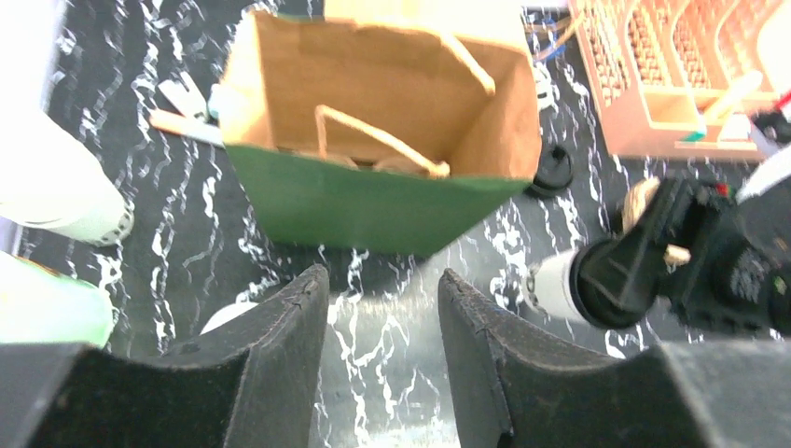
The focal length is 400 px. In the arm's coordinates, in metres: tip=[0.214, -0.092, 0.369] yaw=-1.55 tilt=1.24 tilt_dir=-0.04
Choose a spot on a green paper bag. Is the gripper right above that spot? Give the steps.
Green paper bag: at (347, 186)
Spot straight below the gripper: (334, 347)
Offset right in the image ~ -0.006 m (measured parallel to the ground, though from here the point appears right of the landing spot)
Offset up in the image ~ 0.098 m
Image right, in the arm's axes = (cos(yaw), sin(yaw)) = (cos(-1.55), sin(-1.55)) = (0.021, -1.000)
Image up, in the arm's axes = (-sin(yaw), cos(yaw)) = (1.000, 0.021)
Move = offset right * image right + offset up * image up = -0.006 * (0.021, -1.000) + 0.098 * (1.000, 0.021) = (0.098, 0.008) m
New position = tip + move = (0.214, -0.092) + (0.098, 0.008) = (0.312, -0.084) m
Length of the move = sqrt(0.098**2 + 0.008**2) = 0.098 m
Lined up (within 0.02 m)? 0.098 >= 0.02, so no
